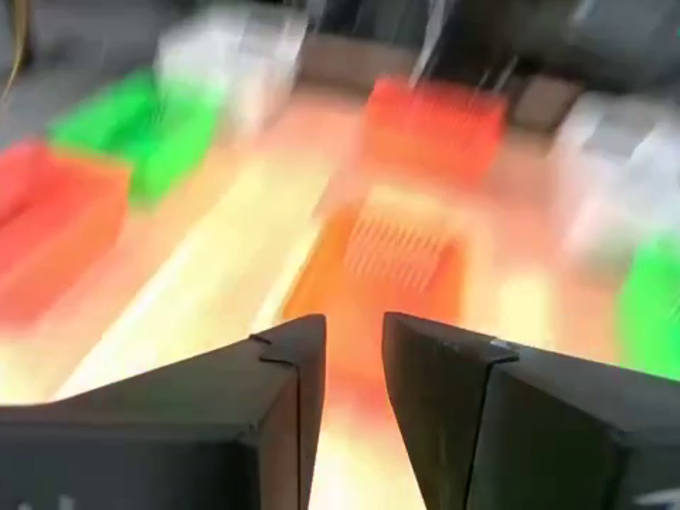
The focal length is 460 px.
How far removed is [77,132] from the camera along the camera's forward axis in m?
0.431

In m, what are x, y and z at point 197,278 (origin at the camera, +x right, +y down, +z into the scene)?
(-0.125, 0.020, 0.395)

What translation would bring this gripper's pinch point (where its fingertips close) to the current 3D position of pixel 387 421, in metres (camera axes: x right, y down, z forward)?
(0.031, 0.100, 0.222)

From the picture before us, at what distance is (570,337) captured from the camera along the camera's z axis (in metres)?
0.422

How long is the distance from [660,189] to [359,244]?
1.267ft

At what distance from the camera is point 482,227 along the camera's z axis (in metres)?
0.530

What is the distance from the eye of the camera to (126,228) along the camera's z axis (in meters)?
0.425

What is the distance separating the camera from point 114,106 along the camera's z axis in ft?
1.562

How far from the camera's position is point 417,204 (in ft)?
1.772

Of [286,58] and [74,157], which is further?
[286,58]

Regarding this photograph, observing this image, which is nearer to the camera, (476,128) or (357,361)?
(357,361)

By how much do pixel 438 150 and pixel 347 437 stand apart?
0.407m

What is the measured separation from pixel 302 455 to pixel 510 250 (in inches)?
18.91

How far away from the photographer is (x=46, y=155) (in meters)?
0.387

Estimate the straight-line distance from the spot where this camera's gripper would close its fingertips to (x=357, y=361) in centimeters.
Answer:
25.8

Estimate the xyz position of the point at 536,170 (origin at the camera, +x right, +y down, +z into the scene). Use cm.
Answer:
(27.0, -11.7, 65.2)

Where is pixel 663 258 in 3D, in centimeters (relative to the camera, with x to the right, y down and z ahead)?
(29.2, 0.3, 43.1)

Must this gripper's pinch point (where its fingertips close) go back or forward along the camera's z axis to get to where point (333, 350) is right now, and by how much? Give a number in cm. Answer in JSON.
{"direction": "forward", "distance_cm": 25.4}

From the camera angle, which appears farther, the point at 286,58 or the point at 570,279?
the point at 286,58

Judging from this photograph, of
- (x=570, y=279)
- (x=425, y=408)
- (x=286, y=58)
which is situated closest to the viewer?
(x=425, y=408)

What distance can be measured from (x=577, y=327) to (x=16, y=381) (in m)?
0.458

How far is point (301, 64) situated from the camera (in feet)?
2.513

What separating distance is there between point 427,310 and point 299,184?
8.49 inches

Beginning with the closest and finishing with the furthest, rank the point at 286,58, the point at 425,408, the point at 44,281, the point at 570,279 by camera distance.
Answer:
1. the point at 425,408
2. the point at 44,281
3. the point at 570,279
4. the point at 286,58

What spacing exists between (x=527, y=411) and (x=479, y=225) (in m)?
0.496

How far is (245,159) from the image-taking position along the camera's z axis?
555mm

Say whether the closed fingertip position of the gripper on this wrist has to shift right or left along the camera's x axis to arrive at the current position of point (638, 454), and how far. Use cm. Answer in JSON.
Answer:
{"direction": "right", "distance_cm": 2.0}
